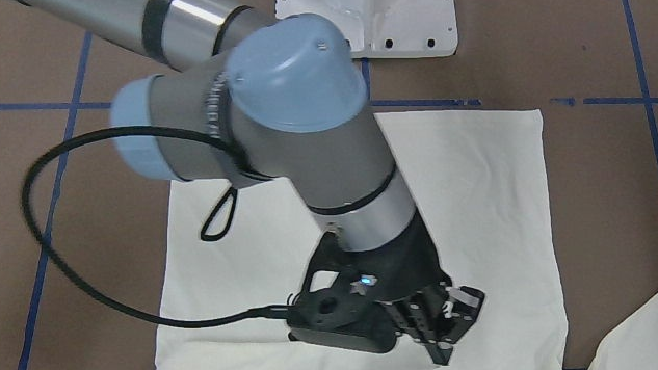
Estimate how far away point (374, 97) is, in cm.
100.5
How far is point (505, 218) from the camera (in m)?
0.93
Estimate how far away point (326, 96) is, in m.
0.43
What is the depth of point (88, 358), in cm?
83.2
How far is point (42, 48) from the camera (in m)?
1.01
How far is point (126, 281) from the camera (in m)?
0.88
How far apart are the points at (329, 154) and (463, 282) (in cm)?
45.2
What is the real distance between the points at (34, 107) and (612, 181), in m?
0.79
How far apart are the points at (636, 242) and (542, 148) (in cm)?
18.1
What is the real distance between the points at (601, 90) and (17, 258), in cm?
80.5
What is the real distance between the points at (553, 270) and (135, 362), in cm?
51.5
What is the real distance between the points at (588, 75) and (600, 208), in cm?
21.7
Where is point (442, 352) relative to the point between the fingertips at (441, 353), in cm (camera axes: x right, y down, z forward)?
0.0, -0.3, -1.6
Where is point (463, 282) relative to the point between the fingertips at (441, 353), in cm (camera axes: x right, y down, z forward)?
3.3, -6.9, 20.9
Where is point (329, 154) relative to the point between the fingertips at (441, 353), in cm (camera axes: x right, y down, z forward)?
-7.8, -14.8, -22.2
